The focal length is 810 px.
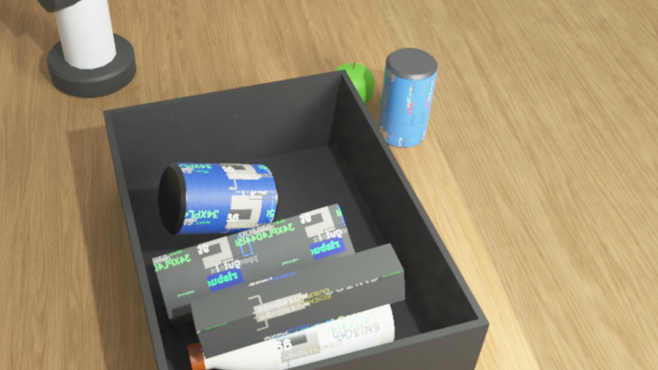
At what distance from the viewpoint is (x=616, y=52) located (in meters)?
2.693

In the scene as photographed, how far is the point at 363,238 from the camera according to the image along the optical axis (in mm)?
969

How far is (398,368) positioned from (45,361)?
36.9 cm

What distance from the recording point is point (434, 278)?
2.755ft

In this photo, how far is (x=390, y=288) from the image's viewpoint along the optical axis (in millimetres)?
777

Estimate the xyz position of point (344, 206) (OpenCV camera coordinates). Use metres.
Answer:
(0.019, 0.027, 1.004)

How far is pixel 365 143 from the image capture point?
96.6cm

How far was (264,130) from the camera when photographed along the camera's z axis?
1.027 meters

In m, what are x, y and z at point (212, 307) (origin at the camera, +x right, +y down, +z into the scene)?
(-0.109, 0.116, 0.754)

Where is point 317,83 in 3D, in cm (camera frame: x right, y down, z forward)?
(-1.5, -12.6, 100.2)

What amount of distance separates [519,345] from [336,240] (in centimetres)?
23.1

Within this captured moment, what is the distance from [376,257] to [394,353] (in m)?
0.098

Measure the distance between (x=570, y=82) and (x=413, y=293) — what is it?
6.038 ft

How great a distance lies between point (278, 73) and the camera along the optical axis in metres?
1.194

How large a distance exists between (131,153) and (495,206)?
137.4cm

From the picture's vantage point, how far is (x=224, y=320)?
29.18 inches

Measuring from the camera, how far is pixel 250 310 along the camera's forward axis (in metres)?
0.747
